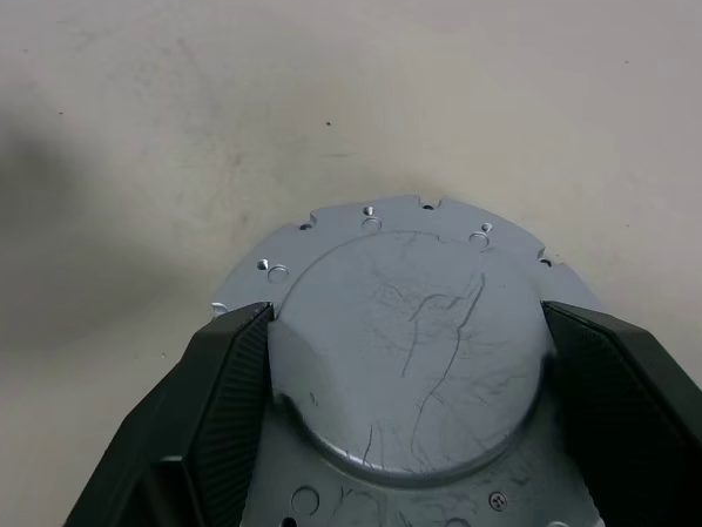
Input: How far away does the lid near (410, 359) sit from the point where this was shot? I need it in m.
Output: 0.086 meters.
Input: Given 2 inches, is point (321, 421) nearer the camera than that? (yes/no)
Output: No.
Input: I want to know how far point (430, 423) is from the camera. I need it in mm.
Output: 80 millimeters.
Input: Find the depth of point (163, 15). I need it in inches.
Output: 6.7 inches.
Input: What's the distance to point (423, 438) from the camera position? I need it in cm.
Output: 7.9 centimeters.
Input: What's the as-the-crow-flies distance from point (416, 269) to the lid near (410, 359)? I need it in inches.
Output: 0.8 inches.
